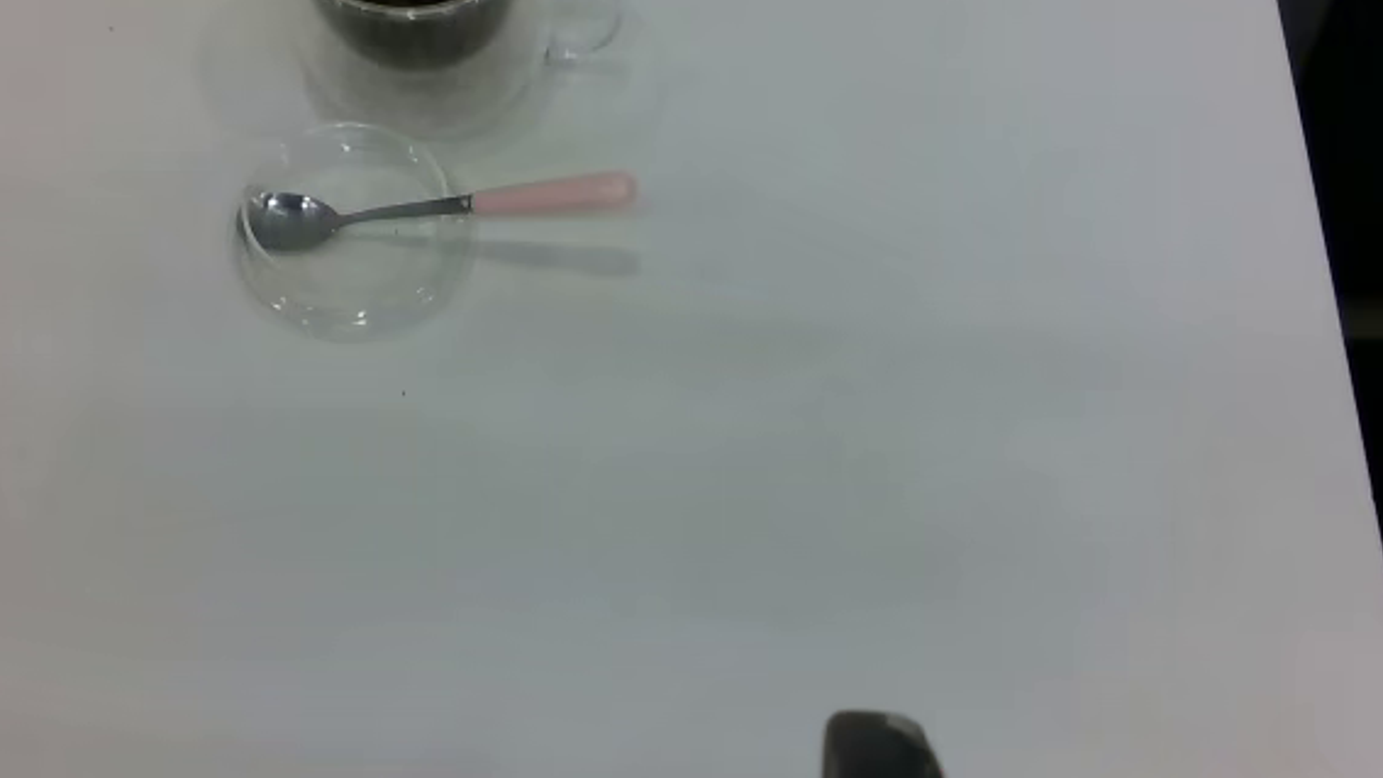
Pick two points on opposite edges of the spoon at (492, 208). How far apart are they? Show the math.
True span ≈ 14.3 cm
Opposite edges: (250, 222), (633, 201)
Span in the image = √((633 − 250)² + (222 − 201)²) = 384 px
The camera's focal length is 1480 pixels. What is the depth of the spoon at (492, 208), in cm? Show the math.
Depth = focal length × true span / span in the image = 1480 × 14.3 / 384 = 55.1 cm
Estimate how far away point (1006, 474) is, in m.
0.515
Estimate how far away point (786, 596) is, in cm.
49.1
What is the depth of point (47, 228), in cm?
55.4
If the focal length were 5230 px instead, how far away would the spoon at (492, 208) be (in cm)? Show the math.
Depth = focal length × true span / span in the image = 5230 × 14.3 / 384 = 194.8 cm
